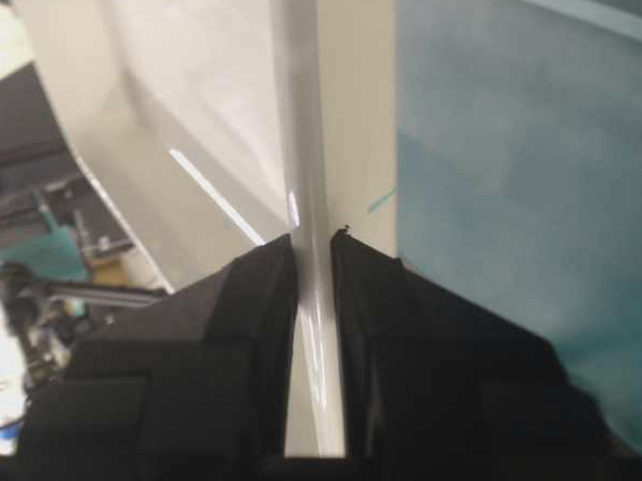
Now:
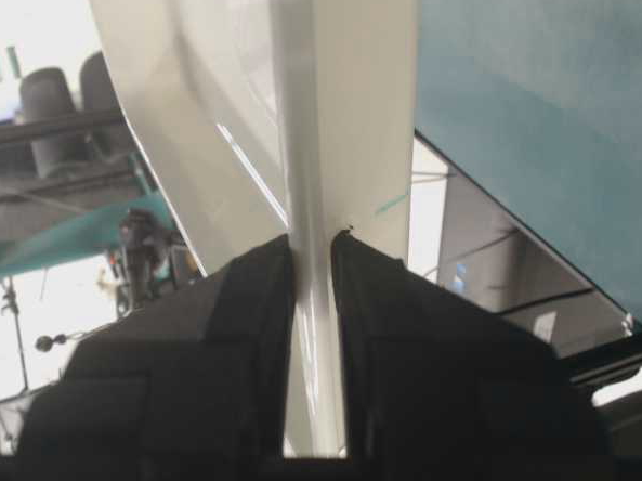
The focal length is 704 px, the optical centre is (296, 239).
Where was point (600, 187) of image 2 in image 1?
[458, 212]
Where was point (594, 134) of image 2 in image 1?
[448, 159]
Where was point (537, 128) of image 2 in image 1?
[397, 154]
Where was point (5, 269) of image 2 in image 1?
out of view
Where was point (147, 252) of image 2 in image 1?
[26, 305]
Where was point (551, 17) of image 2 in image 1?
[397, 44]
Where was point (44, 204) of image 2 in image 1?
out of view
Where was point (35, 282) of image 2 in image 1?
out of view
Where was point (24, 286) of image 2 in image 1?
out of view
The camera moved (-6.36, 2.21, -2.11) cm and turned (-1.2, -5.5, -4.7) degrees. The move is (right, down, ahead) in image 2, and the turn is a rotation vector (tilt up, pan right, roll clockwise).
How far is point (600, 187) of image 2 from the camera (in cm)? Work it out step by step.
In image 1: (458, 212)
Lens distortion: small
Without the rotation = (458, 212) rotated by (1.2, 5.5, 4.7) degrees = (533, 213)
Disparity in x = 533 - 600 = -67 px
Pixels from centre = 533 - 296 = 237 px
Depth = (focal length * move right - pixels from centre * move ahead) / disparity = (704 * (-6.36) - 237 * (-2.11)) / (-67) = (-4477.44 - (-500.07)) / (-67) = -3977.37 / (-67) = 59.4 cm
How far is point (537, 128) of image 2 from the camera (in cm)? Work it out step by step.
In image 1: (397, 154)
Lens distortion: small
Without the rotation = (397, 154) rotated by (1.2, 5.5, 4.7) degrees = (475, 149)
Disparity in x = 475 - 537 = -62 px
Pixels from centre = 475 - 296 = 179 px
Depth = (focal length * move right - pixels from centre * move ahead) / disparity = (704 * (-6.36) - 179 * (-2.11)) / (-62) = (-4477.44 - (-377.69)) / (-62) = -4099.75 / (-62) = 66.1 cm
